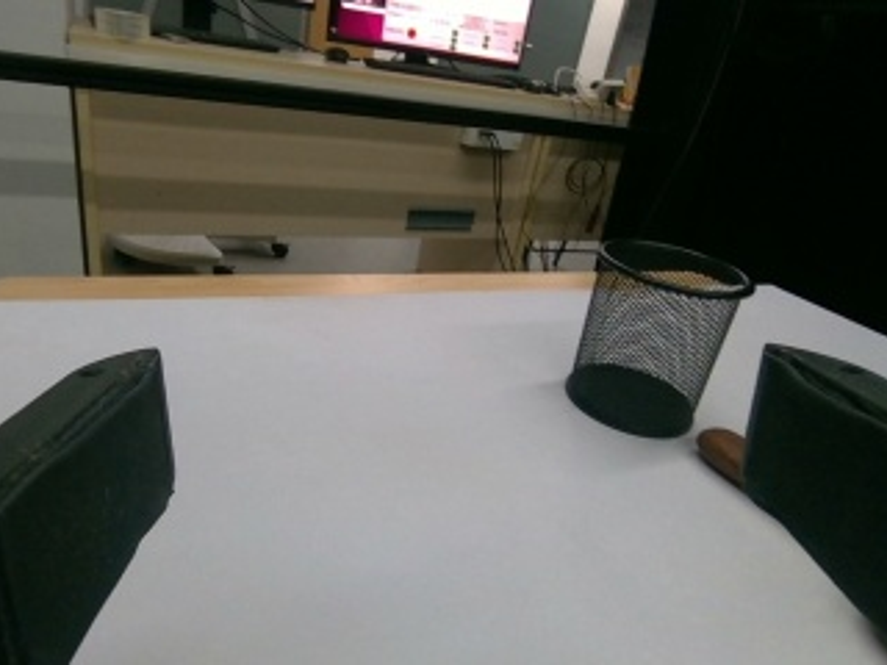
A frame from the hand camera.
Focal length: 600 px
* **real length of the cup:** 0.124 metres
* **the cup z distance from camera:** 0.339 metres
